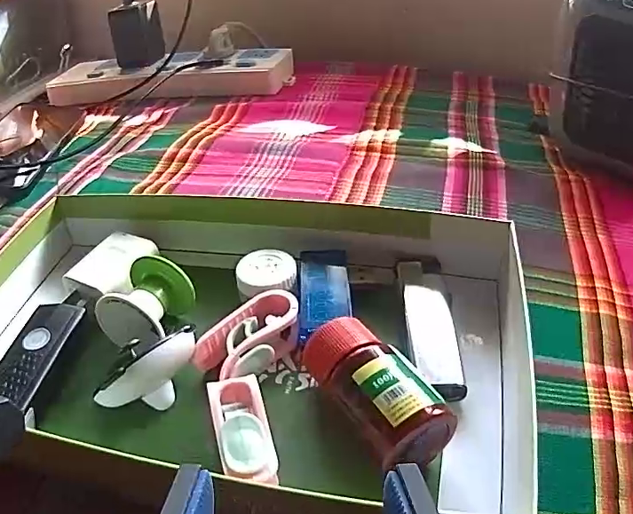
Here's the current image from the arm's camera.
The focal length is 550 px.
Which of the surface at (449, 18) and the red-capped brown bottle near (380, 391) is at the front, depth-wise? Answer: The red-capped brown bottle near (380, 391).
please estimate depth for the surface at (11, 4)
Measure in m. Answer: 0.564 m.
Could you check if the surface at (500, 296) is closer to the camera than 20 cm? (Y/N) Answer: N.
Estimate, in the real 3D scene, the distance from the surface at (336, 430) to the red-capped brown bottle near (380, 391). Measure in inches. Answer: 1.4 in.
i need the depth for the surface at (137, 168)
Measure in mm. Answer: 376 mm.
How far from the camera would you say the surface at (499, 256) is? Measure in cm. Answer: 25.1 cm.
